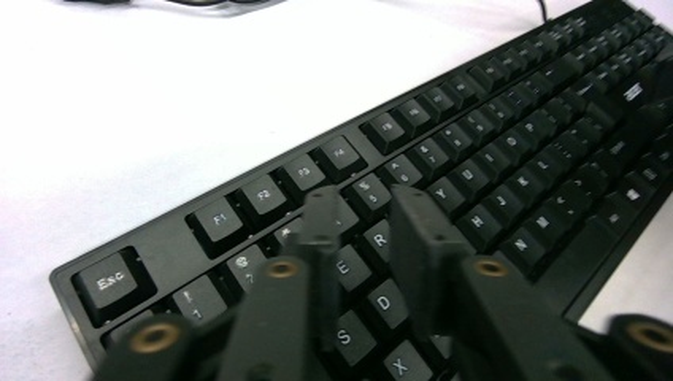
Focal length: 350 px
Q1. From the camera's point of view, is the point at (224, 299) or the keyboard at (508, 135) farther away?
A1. the keyboard at (508, 135)

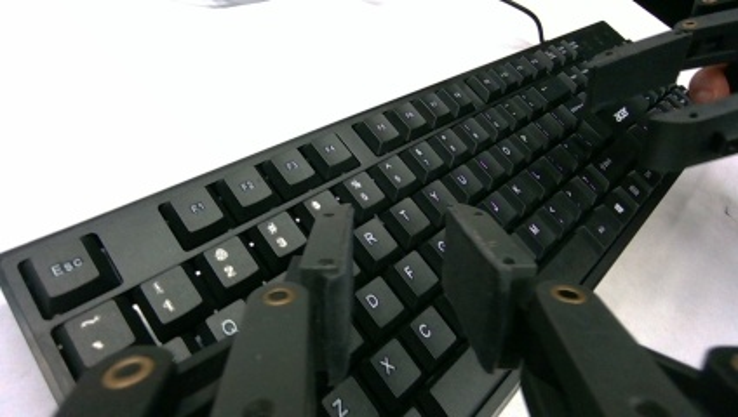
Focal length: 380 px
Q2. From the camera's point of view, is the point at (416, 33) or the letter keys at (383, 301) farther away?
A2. the point at (416, 33)

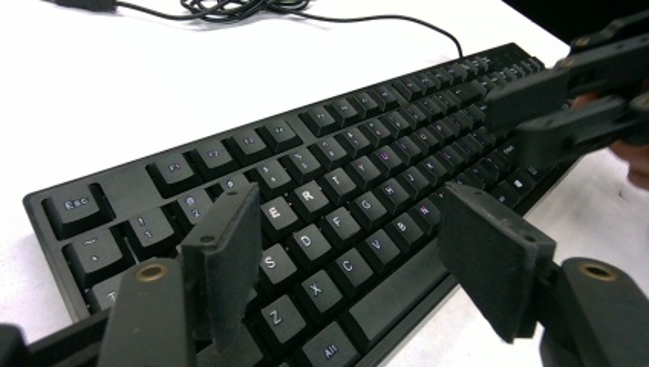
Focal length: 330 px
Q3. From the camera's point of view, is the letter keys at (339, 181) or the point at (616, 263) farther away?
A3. the point at (616, 263)

